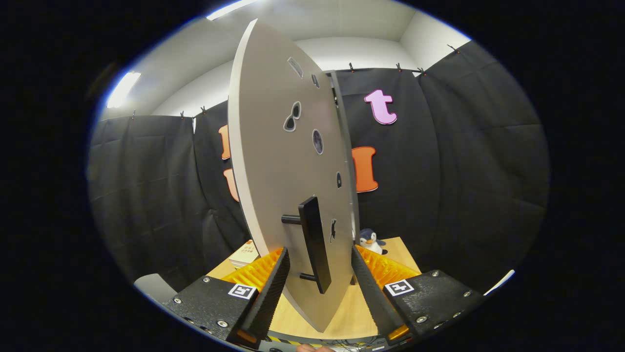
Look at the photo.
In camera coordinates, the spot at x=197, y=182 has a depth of 103 centimeters.
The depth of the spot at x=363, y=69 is 73 centimeters.
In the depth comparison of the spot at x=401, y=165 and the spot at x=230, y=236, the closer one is the spot at x=401, y=165.
